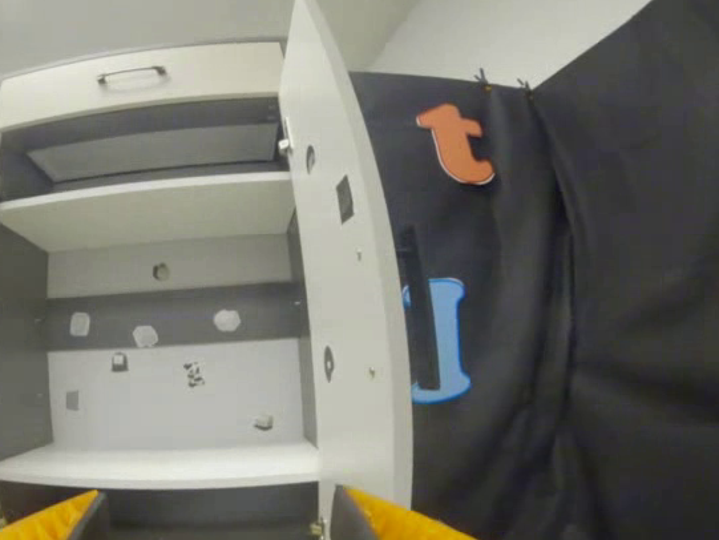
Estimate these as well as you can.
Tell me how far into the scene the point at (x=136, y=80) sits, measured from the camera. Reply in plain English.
The distance from the camera to the point at (x=136, y=80) comes out to 52.6 centimeters.
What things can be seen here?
Cabinet, shelves, door, handle, stickers, black cloth, orange letter, blue shape, gripper fingers
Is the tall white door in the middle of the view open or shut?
It is open.
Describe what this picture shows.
A white cabinet with small stickers inside stands beside a black cloth that has an orange letter and a blue shape on it, with yellow-orange gripper fingers at the bottom edge.
